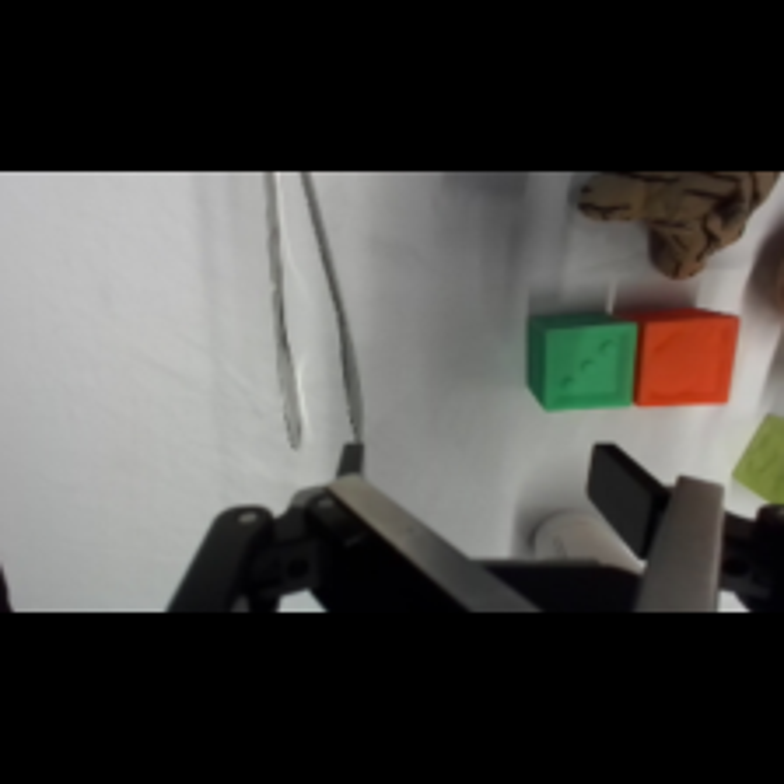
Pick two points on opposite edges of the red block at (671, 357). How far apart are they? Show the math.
True span ≈ 5.6 cm
Edges: (638, 357), (733, 357)
Span in pixels = 733 - 638 = 95 px
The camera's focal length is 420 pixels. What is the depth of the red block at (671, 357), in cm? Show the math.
Depth = focal length × true span / span in pixels = 420 × 5.6 / 95 = 24.8 cm
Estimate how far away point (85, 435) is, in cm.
37.2
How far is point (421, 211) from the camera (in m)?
0.296
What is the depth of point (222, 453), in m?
0.368
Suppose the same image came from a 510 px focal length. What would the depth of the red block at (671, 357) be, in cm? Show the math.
Depth = focal length × true span / span in pixels = 510 × 5.6 / 95 = 30.1 cm
